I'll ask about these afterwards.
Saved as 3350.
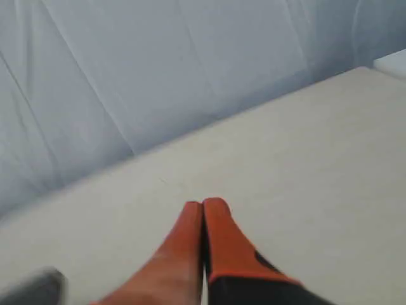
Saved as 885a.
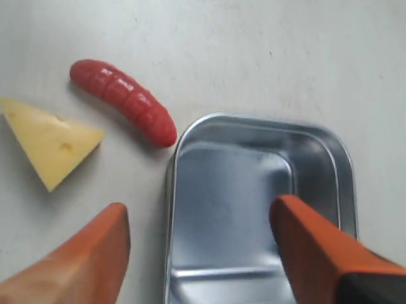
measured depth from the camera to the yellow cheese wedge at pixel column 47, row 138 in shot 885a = 202 mm
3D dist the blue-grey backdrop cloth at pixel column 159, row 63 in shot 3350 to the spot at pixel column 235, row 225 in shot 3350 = 611 mm
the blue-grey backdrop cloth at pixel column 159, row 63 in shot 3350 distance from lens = 668 mm
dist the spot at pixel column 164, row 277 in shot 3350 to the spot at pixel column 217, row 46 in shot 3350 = 639 mm
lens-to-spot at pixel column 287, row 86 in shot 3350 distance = 724 mm
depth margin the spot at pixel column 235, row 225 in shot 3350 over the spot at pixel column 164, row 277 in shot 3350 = 26 mm
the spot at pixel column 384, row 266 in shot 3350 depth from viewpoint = 290 mm
